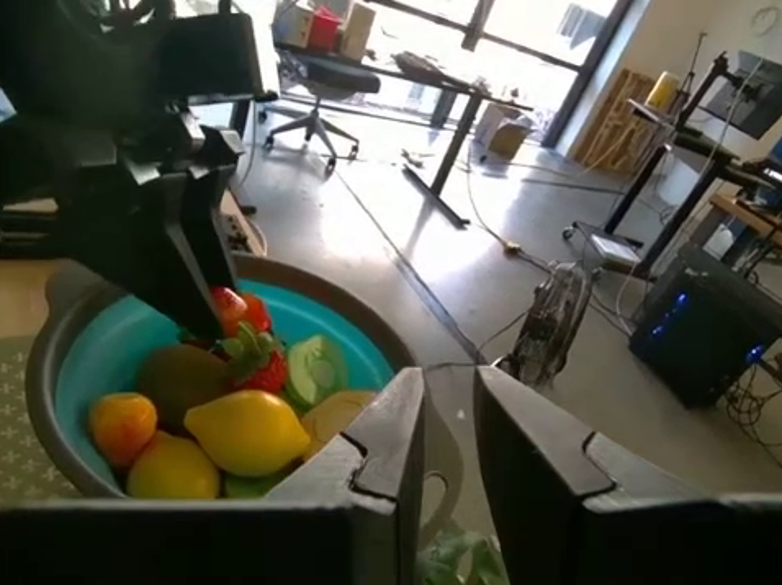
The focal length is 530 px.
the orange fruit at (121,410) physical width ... 3.1 centimetres.
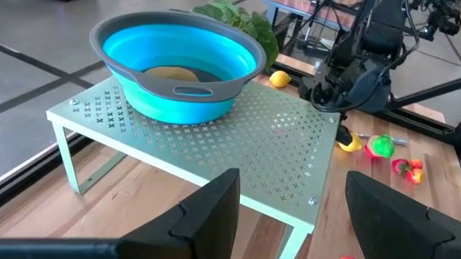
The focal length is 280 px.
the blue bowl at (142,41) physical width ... 15.3 centimetres.
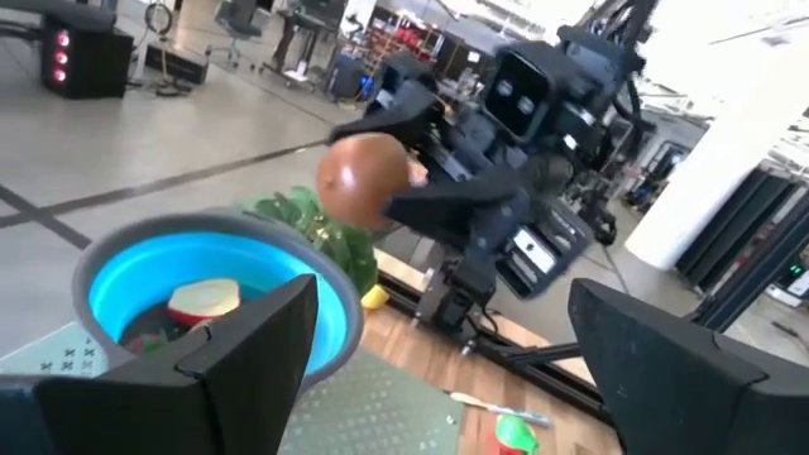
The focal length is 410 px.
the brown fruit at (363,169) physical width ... 4.6 centimetres.
